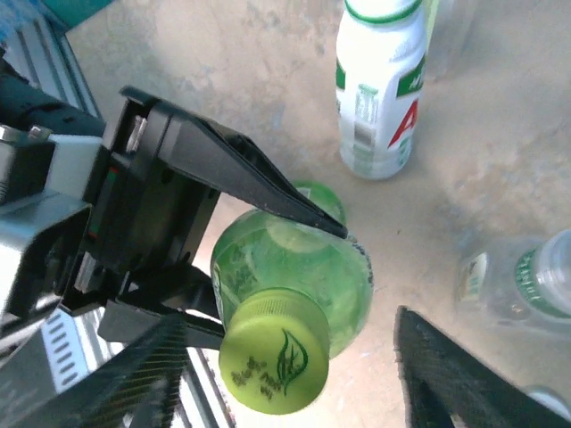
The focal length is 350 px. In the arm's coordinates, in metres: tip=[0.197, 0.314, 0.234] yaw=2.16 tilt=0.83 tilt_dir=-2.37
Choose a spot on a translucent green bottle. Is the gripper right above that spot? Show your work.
Translucent green bottle: at (266, 269)
Going straight down, the gripper lands at: (291, 331)
Error right in the image: about -0.013 m
Error up in the image: about 0.021 m
Image right, in the arm's axes = (cos(yaw), sin(yaw)) = (cos(2.16), sin(2.16)) = (-0.556, 0.831)
Image up, in the arm's axes = (-sin(yaw), cos(yaw)) = (-0.831, -0.556)
Move = error right * image right + error up * image up = -0.013 * (-0.556, 0.831) + 0.021 * (-0.831, -0.556) = (-0.010, -0.022) m
New position = tip + move = (0.197, 0.314) + (-0.010, -0.022) = (0.187, 0.292) m
Length of the move = sqrt((-0.010)^2 + (-0.022)^2) = 0.024 m
Lined up (within 0.02 m)? 0.024 >= 0.02, so no
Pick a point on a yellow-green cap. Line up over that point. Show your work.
Yellow-green cap: at (274, 351)
Going straight down, the gripper lands at: (291, 331)
Error right in the image: about -0.002 m
Error up in the image: about -0.005 m
Image right, in the arm's axes = (cos(yaw), sin(yaw)) = (cos(2.16), sin(2.16)) = (-0.556, 0.831)
Image up, in the arm's axes = (-sin(yaw), cos(yaw)) = (-0.831, -0.556)
Move = error right * image right + error up * image up = -0.002 * (-0.556, 0.831) + (-0.005) * (-0.831, -0.556) = (0.005, 0.001) m
New position = tip + move = (0.197, 0.314) + (0.005, 0.001) = (0.202, 0.315) m
Length of the move = sqrt(0.005^2 + 0.001^2) = 0.005 m
Lined up already (within 0.02 m)? 0.005 < 0.02, so yes
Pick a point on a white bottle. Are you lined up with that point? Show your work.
White bottle: at (381, 37)
Going straight down, the gripper lands at: (291, 331)
Error right in the image: about 0.040 m
Error up in the image: about 0.146 m
Image right, in the arm's axes = (cos(yaw), sin(yaw)) = (cos(2.16), sin(2.16)) = (-0.556, 0.831)
Image up, in the arm's axes = (-sin(yaw), cos(yaw)) = (-0.831, -0.556)
Move = error right * image right + error up * image up = 0.040 * (-0.556, 0.831) + 0.146 * (-0.831, -0.556) = (-0.144, -0.048) m
New position = tip + move = (0.197, 0.314) + (-0.144, -0.048) = (0.053, 0.266) m
Length of the move = sqrt((-0.144)^2 + (-0.048)^2) = 0.152 m
Lined up (within 0.02 m)? 0.152 >= 0.02, so no
